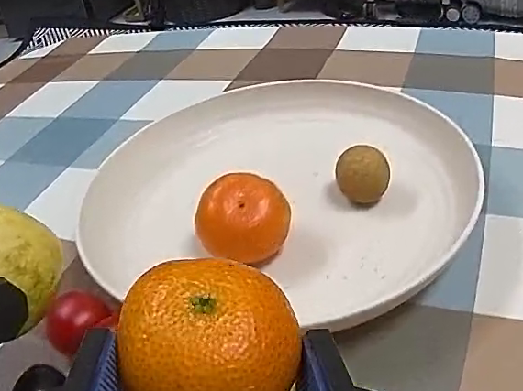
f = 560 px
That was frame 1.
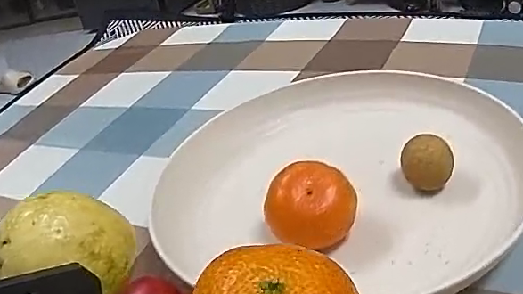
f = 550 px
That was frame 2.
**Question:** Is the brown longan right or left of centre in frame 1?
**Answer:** right

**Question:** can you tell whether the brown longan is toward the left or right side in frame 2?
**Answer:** right

